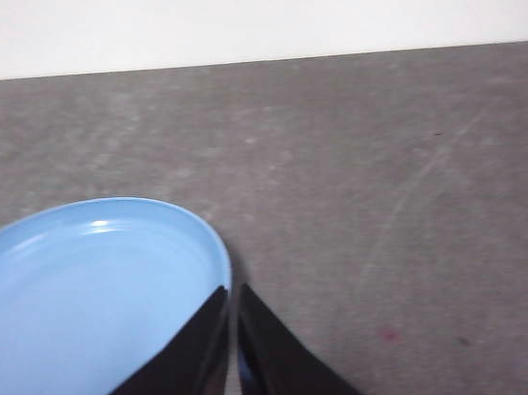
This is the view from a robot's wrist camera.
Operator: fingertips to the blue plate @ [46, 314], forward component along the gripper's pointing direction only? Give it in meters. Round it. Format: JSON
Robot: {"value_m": 0.13}
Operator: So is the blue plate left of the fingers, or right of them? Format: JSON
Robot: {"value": "left"}
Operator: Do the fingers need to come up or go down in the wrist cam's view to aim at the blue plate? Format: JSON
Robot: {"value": "down"}
